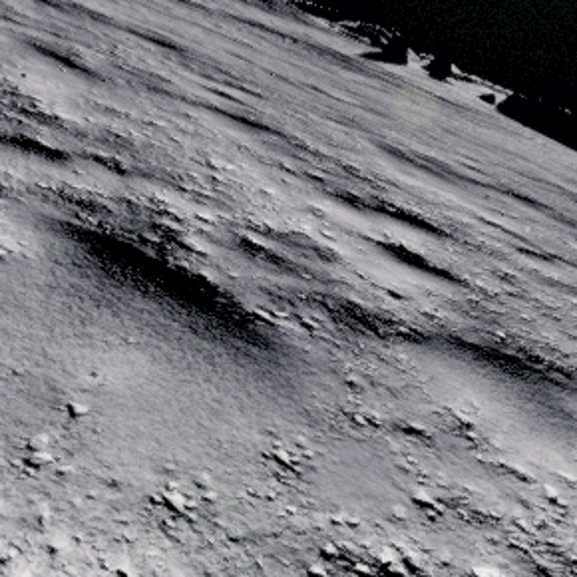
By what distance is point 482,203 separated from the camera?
22.7 ft

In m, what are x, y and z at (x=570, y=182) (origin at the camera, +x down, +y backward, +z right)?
(-2.21, -12.42, 5.86)

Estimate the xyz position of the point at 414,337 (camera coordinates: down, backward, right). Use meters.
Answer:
(0.22, -3.00, 0.61)

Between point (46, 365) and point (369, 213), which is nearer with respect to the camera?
point (46, 365)

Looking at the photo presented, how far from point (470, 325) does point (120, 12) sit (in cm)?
1036

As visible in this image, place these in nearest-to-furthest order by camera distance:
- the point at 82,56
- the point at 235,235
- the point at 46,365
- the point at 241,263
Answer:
1. the point at 46,365
2. the point at 241,263
3. the point at 235,235
4. the point at 82,56

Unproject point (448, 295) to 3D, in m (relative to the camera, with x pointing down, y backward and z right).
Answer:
(0.03, -3.70, 0.96)

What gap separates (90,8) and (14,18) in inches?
148

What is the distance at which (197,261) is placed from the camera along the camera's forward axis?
9.65 ft

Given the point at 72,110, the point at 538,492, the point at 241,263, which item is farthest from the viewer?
the point at 72,110

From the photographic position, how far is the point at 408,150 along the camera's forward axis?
8739 millimetres

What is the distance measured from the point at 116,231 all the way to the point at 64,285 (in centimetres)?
60

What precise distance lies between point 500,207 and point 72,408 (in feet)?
20.4

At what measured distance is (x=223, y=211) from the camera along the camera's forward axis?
366cm

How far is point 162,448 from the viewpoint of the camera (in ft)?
5.94

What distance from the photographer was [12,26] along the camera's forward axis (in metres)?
6.47

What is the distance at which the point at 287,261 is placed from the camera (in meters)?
3.31

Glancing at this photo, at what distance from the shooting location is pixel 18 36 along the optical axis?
6.12 m

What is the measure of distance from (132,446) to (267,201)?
255 centimetres

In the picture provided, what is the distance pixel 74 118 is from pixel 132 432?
307cm

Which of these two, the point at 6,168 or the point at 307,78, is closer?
the point at 6,168

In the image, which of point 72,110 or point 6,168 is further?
point 72,110

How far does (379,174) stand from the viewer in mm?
6326
